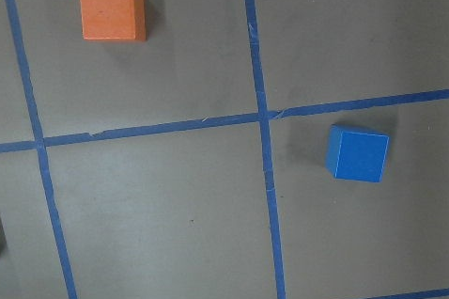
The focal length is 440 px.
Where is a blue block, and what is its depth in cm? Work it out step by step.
Position in the image: (356, 153)
Edges: (328, 150), (385, 158)
Apparent size = sqrt((385 - 328)^2 + (158 - 150)^2) = 58 px
Actual size ≈ 6.0 cm
Depth = focal length * actual size / apparent size = 440 * 6.0 / 58 = 45.5 cm
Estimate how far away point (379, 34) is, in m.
0.467
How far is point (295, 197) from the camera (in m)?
0.505
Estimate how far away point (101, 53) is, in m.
0.463
